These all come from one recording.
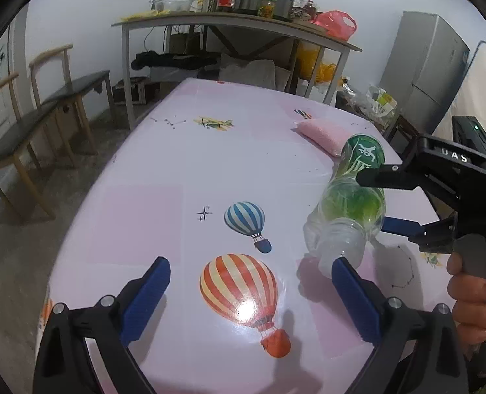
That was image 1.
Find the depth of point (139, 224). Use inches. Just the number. 6.9
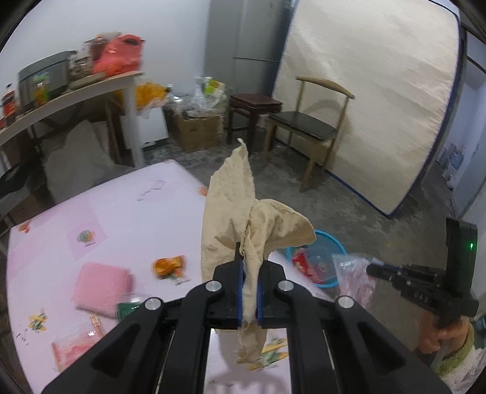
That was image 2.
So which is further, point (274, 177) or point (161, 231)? point (274, 177)
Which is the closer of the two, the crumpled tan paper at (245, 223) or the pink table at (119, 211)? crumpled tan paper
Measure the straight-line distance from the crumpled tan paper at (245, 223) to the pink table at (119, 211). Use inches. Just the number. 14.5
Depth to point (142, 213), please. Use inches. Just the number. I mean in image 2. 14.5
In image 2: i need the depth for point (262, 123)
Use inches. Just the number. 51.7
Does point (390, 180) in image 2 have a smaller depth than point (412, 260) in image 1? no
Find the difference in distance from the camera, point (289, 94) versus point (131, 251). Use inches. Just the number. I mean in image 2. 47.6
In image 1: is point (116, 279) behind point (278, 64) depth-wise no
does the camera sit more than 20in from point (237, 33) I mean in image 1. yes
